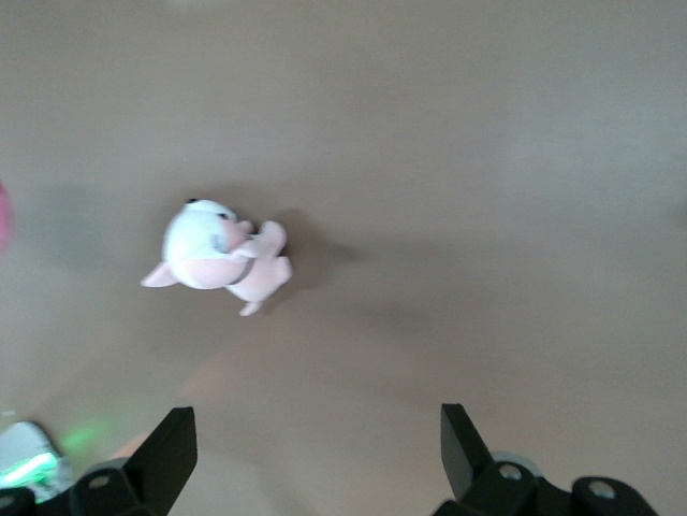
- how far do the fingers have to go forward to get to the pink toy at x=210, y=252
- About 33.5 centimeters
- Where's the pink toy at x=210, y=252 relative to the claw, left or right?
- Left
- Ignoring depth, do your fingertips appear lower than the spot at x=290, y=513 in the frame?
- No
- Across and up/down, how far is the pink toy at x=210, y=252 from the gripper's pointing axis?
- Left 14.6 centimeters and up 3.0 centimeters
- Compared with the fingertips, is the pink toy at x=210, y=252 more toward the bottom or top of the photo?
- Top
